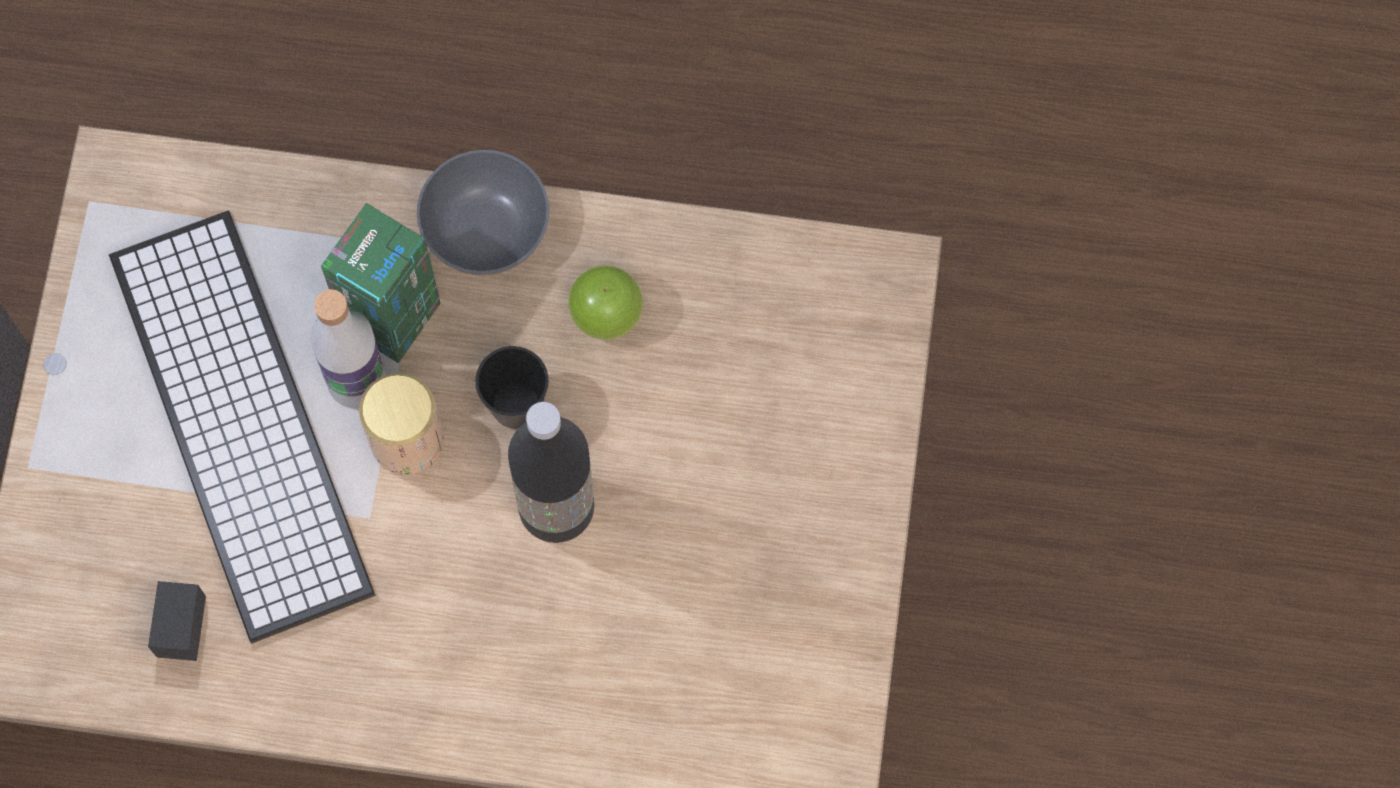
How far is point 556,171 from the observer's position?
383.5 cm

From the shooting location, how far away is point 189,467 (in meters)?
2.803

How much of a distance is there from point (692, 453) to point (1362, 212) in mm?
1385

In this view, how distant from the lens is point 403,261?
8.806 feet

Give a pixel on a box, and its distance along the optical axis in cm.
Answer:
(177, 621), 272.0 cm

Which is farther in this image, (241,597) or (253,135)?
(253,135)

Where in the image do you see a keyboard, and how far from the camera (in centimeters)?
[241,427], 281.6 centimeters

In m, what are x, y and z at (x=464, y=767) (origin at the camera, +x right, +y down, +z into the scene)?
(-0.228, 0.362, 2.730)

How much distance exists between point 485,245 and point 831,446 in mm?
411

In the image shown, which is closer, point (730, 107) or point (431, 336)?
point (431, 336)

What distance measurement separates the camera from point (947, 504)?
3.700m

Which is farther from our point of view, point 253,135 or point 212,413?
point 253,135

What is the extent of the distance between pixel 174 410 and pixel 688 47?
128.5cm

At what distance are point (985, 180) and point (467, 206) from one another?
1.133 m

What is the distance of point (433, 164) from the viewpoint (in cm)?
383.6

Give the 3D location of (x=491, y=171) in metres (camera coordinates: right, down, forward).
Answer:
(-0.214, -0.228, 2.890)

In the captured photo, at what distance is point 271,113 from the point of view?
385.6 centimetres

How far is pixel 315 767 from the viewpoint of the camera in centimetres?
358.8

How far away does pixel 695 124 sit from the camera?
3.857m
